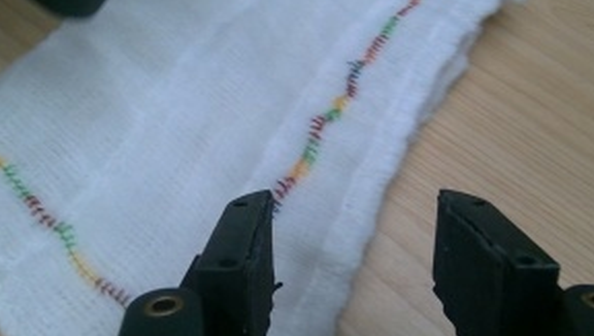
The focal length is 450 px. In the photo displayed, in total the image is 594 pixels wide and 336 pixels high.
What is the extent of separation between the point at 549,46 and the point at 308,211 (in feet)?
0.504

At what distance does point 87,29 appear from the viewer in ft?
0.585

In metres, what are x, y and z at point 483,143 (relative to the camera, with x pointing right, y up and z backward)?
(0.075, 0.010, -0.177)

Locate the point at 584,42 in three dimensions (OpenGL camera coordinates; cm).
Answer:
(14.1, 6.2, -21.6)

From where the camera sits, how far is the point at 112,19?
0.594 ft

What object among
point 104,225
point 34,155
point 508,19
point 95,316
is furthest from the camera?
point 508,19

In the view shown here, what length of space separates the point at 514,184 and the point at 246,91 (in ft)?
0.355

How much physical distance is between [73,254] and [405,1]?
0.558 feet

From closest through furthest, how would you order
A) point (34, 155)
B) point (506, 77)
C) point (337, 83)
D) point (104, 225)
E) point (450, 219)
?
point (450, 219) → point (104, 225) → point (34, 155) → point (337, 83) → point (506, 77)

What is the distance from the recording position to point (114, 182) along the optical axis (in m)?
0.144

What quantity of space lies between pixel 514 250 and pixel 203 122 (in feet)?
0.398

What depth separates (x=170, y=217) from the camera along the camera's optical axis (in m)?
0.137

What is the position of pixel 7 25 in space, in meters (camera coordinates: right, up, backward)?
(-0.122, 0.060, -0.198)

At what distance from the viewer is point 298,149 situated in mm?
164

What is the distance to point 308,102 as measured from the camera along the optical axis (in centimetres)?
17.5

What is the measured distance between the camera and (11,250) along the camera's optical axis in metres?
0.125

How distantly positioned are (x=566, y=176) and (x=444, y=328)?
8.3 cm

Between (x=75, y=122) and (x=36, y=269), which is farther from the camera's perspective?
(x=75, y=122)

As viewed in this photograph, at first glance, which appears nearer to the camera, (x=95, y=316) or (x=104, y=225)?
(x=95, y=316)

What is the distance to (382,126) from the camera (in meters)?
0.170

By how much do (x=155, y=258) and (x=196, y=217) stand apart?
1.8 centimetres

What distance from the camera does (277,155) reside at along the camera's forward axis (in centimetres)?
16.2

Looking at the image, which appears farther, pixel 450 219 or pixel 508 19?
pixel 508 19
